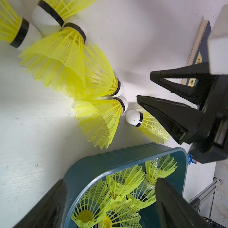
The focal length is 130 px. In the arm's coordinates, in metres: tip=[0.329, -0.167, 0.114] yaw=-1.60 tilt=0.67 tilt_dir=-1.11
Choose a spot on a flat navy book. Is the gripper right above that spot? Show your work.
Flat navy book: pixel (197, 49)
Going straight down, the gripper lands at: (70, 140)
Offset right in the picture ≈ 0.319 m
Offset up in the picture ≈ 0.155 m
Picture right, in the arm's axes = (cos(yaw), sin(yaw)) = (cos(-1.60), sin(-1.60)) = (-0.029, -1.000)
Picture up, in the arm's axes = (-sin(yaw), cos(yaw)) = (1.000, -0.029)
Move = offset right × picture right + offset up × picture up = 0.319 × (-0.029, -1.000) + 0.155 × (1.000, -0.029) = (0.146, -0.323) m
Goal = tip + move = (0.329, -0.167) + (0.146, -0.323) = (0.475, -0.490) m
Distance to move = √(0.146² + (-0.323)²) = 0.354 m
Lined up (within 0.02 m)? 0.354 ≥ 0.02, so no
